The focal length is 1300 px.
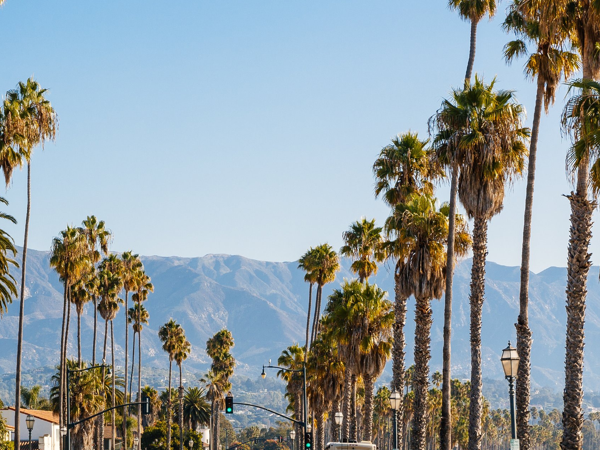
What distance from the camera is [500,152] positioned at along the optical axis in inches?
2076

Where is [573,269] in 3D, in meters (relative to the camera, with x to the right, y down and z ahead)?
(8.03, 1.32, 38.91)

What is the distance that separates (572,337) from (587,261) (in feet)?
8.43

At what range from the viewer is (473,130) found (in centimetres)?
5297

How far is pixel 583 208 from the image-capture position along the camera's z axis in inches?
1548

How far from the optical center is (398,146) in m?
70.2

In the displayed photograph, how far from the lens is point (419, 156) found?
6940cm

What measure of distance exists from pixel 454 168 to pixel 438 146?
4.54 feet

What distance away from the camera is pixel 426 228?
210 ft

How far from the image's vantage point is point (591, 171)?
3790 centimetres

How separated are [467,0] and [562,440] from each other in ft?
80.6

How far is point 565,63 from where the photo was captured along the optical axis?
150 ft

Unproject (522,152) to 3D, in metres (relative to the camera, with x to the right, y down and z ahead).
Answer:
(9.03, -2.95, 53.55)

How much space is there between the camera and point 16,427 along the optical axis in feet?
252

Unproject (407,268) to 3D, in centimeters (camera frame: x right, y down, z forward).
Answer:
(532, 216, 6526)
